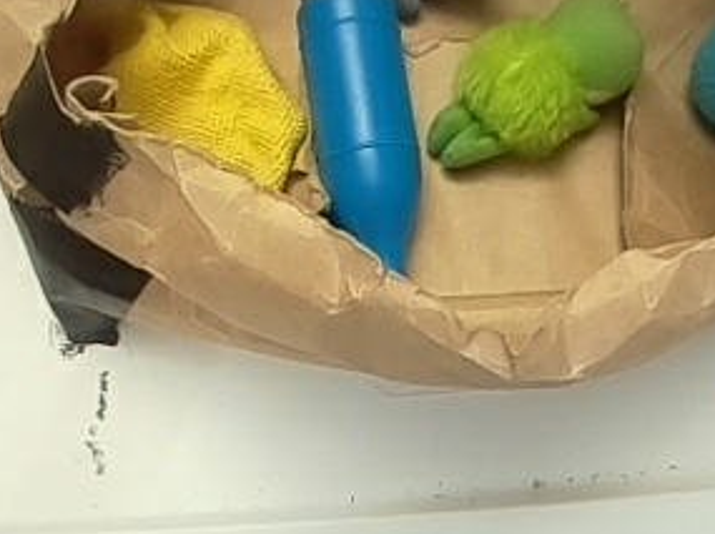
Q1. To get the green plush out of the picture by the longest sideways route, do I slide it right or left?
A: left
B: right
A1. A: left

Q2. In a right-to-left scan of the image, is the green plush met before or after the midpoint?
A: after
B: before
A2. B: before

